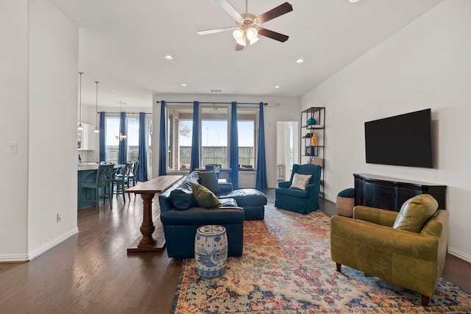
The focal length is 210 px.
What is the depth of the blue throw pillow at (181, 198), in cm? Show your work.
Endpoints: (169, 199), (195, 199)
Real size ~ 30.4 cm
Size in the image = 195 - 169 = 26 px
Depth = focal length * real size / size in the image = 210 * 30.4 / 26 = 245.5 cm
